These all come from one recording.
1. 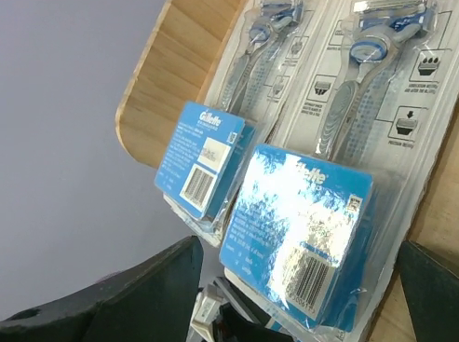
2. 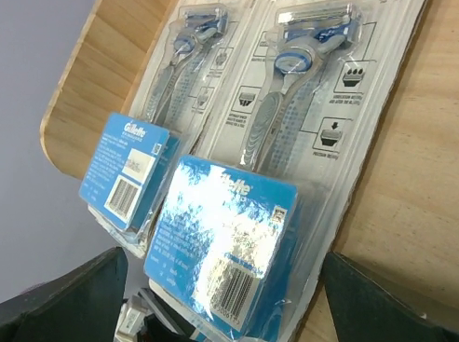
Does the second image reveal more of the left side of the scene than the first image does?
no
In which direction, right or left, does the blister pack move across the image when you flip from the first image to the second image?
left
